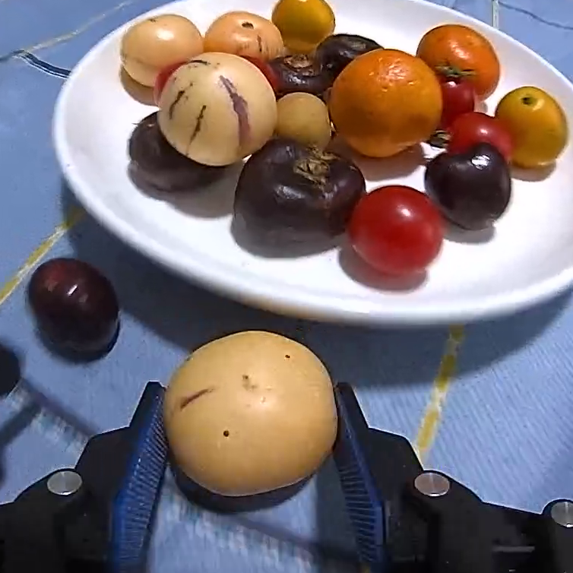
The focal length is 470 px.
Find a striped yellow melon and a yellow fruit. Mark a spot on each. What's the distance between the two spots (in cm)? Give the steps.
Striped yellow melon: pixel (218, 107), depth ≈ 13.9 cm
Yellow fruit: pixel (250, 425), depth ≈ 10.1 cm
Gap across the image ≈ 8.6 cm
Depth gap = 13.9 - 10.1 = 3.8 cm
Distance = √(gap across the image² + depth gap²) = √(8.6² + 3.8²) = 9.4 cm
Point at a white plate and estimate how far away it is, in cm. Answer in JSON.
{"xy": [552, 246], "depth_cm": 14.3}
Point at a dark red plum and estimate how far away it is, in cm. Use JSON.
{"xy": [74, 305], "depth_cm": 13.3}
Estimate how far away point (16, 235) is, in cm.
18.3
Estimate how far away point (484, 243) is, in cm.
16.1
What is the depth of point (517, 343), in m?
0.144
